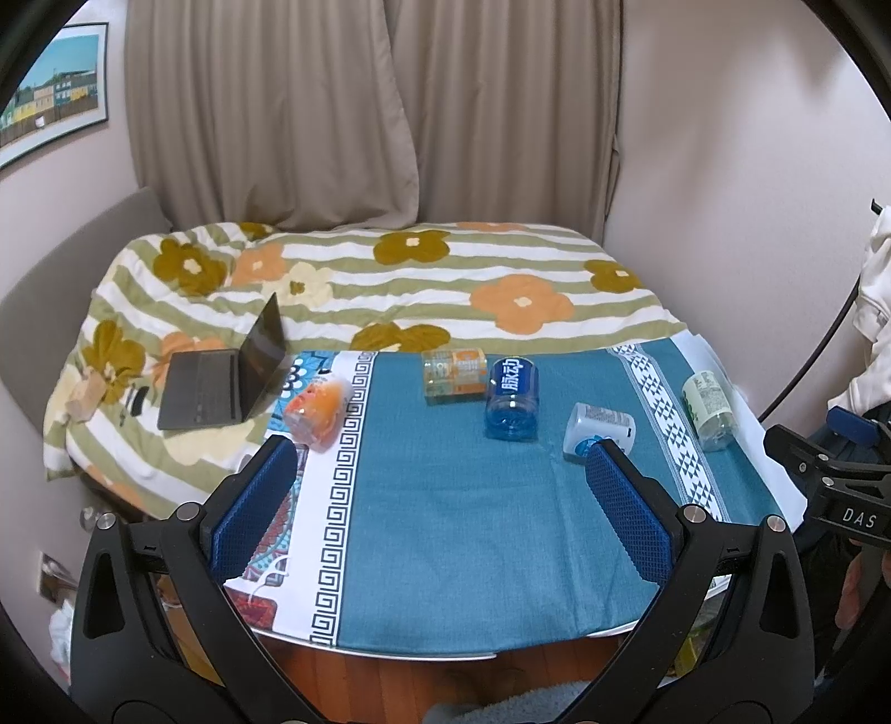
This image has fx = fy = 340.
Pushed sideways the long way to the frame's border, which border does the open laptop hit, right or left?
right
By the rule that equal-sized things look smaller with distance, which of two equal-sized objects at these positions would seem largest, the orange-filled cup located at x=319, y=411 or the open laptop?
the orange-filled cup
Cropping away the half of the image with the open laptop, which half would be kept, left or right?
right
Which side of the orange-filled cup located at x=319, y=411 would I tap, left or right as seen in the image, to move it farther from the blue cup located at x=513, y=404?
right
If the picture were mirrored vertically, on which side of the orange-filled cup located at x=319, y=411 would the blue cup located at x=513, y=404 show up, right or left?
right
Would the open laptop need a longer hook than the orange-filled cup located at x=319, y=411 to pull it in to the camera?
yes
